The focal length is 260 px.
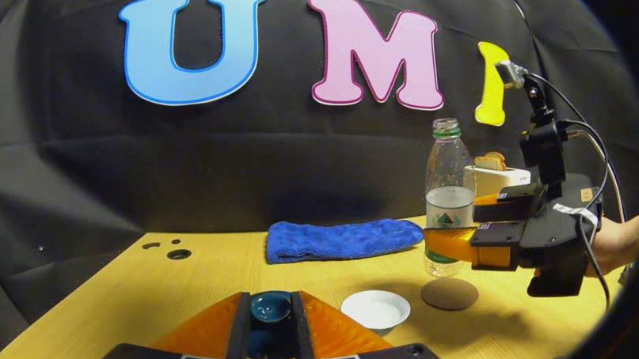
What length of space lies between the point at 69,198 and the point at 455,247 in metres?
0.743

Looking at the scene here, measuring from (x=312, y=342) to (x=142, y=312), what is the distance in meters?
0.308

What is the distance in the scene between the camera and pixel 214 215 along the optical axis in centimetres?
55.0

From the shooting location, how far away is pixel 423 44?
0.515 meters

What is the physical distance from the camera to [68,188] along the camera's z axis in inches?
14.76

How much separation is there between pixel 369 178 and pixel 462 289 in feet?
1.162

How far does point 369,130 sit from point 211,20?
0.436m

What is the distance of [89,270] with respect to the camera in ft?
1.210

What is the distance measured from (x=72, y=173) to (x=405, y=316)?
2.294ft

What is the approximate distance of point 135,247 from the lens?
0.452m

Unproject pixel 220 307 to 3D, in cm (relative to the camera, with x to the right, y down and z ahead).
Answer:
(-4.9, 7.9, 11.1)

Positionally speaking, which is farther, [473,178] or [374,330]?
[473,178]

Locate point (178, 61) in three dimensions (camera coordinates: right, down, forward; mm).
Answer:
(-264, -272, 393)

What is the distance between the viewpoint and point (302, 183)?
0.560 meters

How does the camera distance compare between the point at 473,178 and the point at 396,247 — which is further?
the point at 396,247

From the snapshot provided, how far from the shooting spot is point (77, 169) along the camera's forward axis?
378 mm

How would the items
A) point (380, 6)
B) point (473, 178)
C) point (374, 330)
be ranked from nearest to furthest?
1. point (374, 330)
2. point (473, 178)
3. point (380, 6)

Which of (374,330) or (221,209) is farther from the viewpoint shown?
(221,209)

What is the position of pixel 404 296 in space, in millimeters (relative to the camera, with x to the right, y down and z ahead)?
(140, 199, 339)

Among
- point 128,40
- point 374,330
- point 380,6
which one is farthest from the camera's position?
point 380,6

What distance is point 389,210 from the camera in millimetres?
649

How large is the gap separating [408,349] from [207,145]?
50.3 cm

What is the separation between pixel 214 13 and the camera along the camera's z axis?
1.262 ft
